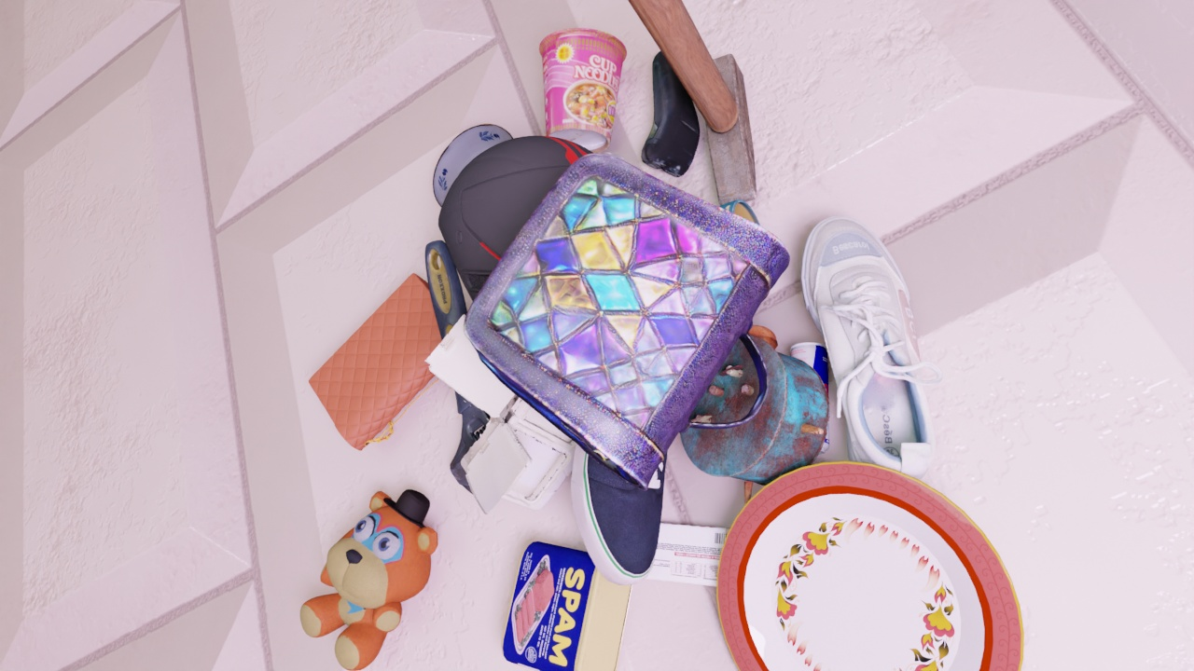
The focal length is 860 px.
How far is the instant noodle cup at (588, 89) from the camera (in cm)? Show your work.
Edges: (590, 29), (591, 151)
Actual size parallel to the image plane ≈ 13.3 cm
Size in pixels = √((591 − 590)² + (151 − 29)²) = 122 px
Distance = focal length × actual size ÷ size in pixels = 860 × 13.3 ÷ 122 = 93.8 cm
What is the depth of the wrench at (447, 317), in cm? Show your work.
Edges: (439, 240), (469, 490)
Actual size parallel to the image plane ≈ 25.9 cm
Size in pixels = √((469 − 439)² + (490 − 240)²) = 252 px
Distance = focal length × actual size ÷ size in pixels = 860 × 25.9 ÷ 252 = 88.4 cm
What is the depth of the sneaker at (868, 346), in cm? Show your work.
Edges: (838, 216), (910, 476)
Actual size parallel to the image plane ≈ 21.8 cm
Size in pixels = √((910 − 838)² + (476 − 216)²) = 270 px
Distance = focal length × actual size ÷ size in pixels = 860 × 21.8 ÷ 270 = 69.4 cm
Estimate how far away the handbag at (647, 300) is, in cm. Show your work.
Edges: (722, 208), (577, 445)
Actual size parallel to the image plane ≈ 21.5 cm
Size in pixels = √((722 − 577)² + (445 − 208)²) = 278 px
Distance = focal length × actual size ÷ size in pixels = 860 × 21.5 ÷ 278 = 66.5 cm
